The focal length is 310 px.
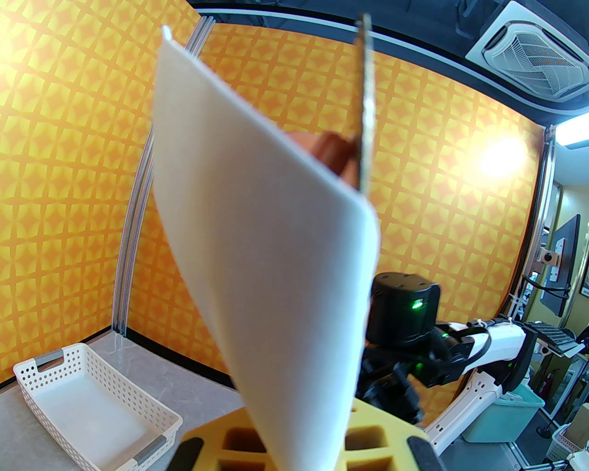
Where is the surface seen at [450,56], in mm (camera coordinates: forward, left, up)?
(1709, -1135, 1386)

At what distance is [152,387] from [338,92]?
2.663ft

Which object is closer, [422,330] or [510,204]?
[422,330]

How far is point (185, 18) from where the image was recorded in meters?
0.59

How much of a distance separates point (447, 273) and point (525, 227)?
258 mm

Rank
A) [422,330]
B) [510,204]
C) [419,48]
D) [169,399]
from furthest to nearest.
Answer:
[419,48] → [510,204] → [169,399] → [422,330]

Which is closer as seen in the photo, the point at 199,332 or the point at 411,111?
the point at 411,111

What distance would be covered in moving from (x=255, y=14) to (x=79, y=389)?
262.5 cm

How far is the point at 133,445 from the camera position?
0.40 metres

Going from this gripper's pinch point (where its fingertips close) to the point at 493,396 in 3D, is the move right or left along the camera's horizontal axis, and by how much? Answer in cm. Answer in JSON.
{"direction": "right", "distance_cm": 33.3}

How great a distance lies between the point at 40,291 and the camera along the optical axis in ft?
1.51

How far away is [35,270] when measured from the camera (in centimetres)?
44.0

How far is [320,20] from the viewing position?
1.83 metres

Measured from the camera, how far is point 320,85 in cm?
66.6

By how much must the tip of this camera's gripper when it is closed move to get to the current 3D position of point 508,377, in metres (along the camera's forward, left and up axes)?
(0.285, -0.356, -0.172)

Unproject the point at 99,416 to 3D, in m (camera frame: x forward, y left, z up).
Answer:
(0.419, 0.375, -0.327)

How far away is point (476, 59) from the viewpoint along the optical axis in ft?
5.35

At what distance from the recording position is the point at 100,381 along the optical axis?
49.3 centimetres

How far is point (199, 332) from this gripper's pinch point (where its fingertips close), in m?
0.74

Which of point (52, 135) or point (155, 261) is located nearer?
point (52, 135)

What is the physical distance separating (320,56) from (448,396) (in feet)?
3.15

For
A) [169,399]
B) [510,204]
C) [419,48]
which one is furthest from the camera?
[419,48]

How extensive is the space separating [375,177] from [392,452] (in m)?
0.67

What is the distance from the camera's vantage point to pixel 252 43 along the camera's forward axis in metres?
0.67

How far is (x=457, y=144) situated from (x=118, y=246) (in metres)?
0.90

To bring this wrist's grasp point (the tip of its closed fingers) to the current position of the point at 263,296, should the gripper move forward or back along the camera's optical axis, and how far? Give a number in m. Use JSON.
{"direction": "back", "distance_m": 0.047}

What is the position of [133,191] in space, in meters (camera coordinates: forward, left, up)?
(0.712, 0.422, 0.140)
